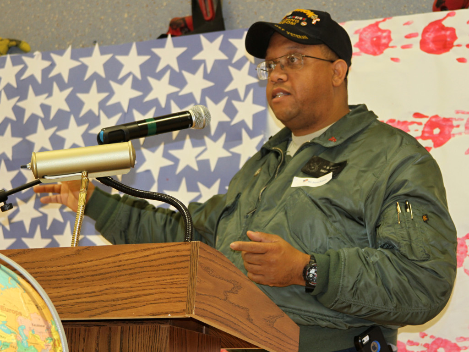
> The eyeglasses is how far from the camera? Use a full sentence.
Seen from the camera, the eyeglasses lies at a depth of 2.10 m.
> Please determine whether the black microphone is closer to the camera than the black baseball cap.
yes
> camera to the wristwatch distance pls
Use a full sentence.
The wristwatch has a depth from the camera of 1.52 m.
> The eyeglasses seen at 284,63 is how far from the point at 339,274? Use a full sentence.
The direct distance between the point at 339,274 and the eyeglasses seen at 284,63 works out to 0.75 m.
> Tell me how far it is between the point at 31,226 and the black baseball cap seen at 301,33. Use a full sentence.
The point at 31,226 and the black baseball cap seen at 301,33 are 1.13 m apart.
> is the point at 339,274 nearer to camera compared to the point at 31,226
yes
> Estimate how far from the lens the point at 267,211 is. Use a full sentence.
The point at 267,211 is at a depth of 1.89 m.
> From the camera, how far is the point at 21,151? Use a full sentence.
The point at 21,151 sits 2.65 m from the camera.
